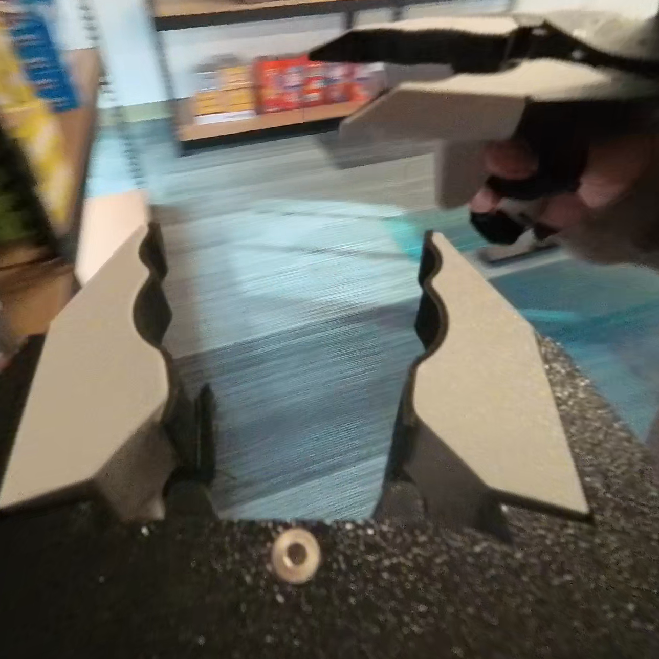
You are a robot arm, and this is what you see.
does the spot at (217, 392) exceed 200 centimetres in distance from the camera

No.

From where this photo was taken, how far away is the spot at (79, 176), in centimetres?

70.5 centimetres.

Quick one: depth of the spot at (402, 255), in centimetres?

158.8 centimetres.

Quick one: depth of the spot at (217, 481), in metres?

1.031 metres.

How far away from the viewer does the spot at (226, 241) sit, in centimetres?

160.4 centimetres.

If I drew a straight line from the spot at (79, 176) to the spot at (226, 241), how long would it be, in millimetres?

903 millimetres.

